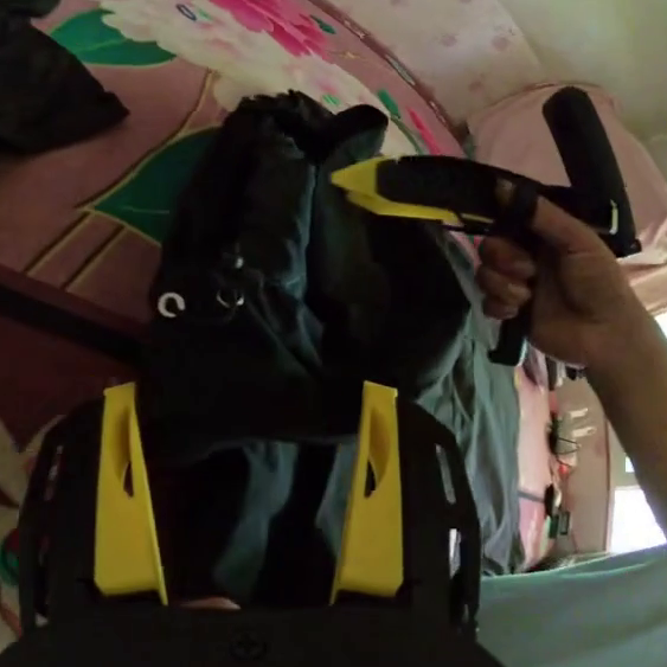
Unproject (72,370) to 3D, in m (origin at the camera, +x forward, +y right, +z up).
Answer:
(0.150, -0.146, -0.016)

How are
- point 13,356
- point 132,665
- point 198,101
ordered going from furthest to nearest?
point 198,101, point 13,356, point 132,665

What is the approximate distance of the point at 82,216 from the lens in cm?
18.0

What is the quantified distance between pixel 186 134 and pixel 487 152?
67.68 inches

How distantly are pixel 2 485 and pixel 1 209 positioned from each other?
0.570 ft

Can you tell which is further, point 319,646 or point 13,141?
point 13,141

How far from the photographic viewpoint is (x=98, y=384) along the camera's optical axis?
0.16 meters

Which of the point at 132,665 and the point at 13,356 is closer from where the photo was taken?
the point at 132,665

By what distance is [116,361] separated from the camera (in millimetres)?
171

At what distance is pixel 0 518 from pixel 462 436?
49.5 centimetres

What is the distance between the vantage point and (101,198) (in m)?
0.19

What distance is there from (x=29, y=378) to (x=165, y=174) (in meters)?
0.20

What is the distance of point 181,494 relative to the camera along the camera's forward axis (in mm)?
166

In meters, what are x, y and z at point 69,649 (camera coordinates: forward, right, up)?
(0.026, -0.040, -0.052)

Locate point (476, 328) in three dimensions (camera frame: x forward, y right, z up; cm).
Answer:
(59.5, 26.1, 1.5)

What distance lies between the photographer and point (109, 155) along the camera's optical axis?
0.684 feet

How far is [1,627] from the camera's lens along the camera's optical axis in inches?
2.66

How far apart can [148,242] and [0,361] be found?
131mm

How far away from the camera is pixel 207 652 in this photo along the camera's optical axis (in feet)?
0.11

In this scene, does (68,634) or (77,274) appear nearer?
(68,634)

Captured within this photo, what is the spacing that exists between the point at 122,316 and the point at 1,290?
0.259ft

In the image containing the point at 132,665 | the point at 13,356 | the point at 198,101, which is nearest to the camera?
the point at 132,665

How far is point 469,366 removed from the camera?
51.1 centimetres
